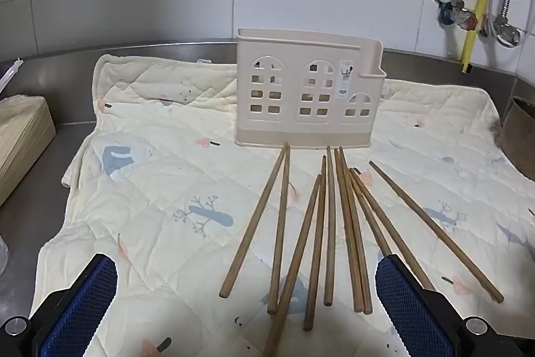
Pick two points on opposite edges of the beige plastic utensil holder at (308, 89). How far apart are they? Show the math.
Physical size ≈ 15.7 cm
Edge pixels: (308, 148), (312, 31)
Size in the image = sqrt((312 - 308)^2 + (148 - 31)^2) = 117 px
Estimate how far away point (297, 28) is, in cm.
46.9
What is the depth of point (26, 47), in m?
0.423
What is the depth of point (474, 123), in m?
0.517
